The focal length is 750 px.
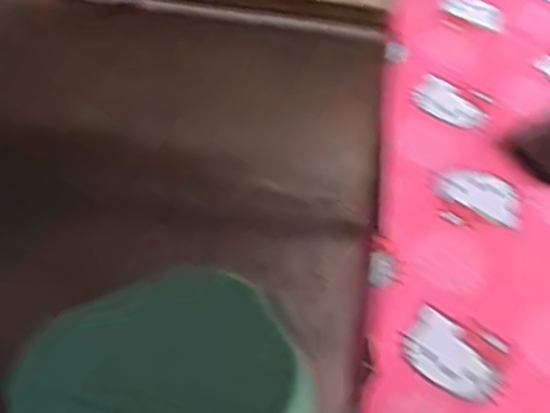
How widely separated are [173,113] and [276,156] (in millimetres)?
297

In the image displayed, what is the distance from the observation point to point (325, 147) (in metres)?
1.94

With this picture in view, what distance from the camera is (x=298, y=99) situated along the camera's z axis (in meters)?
1.88

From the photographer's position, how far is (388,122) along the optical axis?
2.611 ft

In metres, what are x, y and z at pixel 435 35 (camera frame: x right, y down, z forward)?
(0.198, -0.211, 0.910)

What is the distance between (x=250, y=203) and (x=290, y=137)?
0.667 feet

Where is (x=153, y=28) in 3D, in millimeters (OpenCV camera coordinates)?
(-267, -395, 1642)

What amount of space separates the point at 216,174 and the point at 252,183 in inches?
3.97

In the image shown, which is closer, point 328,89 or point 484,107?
point 484,107

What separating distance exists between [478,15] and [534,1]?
11.7 cm

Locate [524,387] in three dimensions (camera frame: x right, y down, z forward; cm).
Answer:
(20.4, 14.7, 61.3)

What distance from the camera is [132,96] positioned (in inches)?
67.88

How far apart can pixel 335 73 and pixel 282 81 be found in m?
0.13

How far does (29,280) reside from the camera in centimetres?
176.9

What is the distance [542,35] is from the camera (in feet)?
3.04

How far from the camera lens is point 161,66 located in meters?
1.71

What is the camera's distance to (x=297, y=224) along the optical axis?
2.00 m

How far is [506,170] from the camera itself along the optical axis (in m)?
0.77

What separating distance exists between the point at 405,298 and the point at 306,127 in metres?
1.28

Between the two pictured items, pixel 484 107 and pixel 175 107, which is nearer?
pixel 484 107
